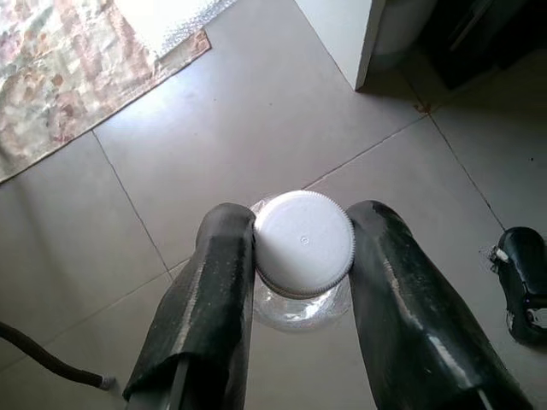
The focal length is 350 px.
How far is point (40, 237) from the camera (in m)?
0.757
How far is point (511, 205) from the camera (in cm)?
59.4
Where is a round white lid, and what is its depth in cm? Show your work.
Position in the image: (304, 241)
Endpoints: (302, 190), (306, 297)
Span in pixels = sqrt((306 - 302)**2 + (297 - 190)**2) = 107 px
Actual span ~ 2.7 cm
Depth = focal length * actual span / span in pixels = 350 * 2.7 / 107 = 8.8 cm
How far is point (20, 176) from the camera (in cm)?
76.4
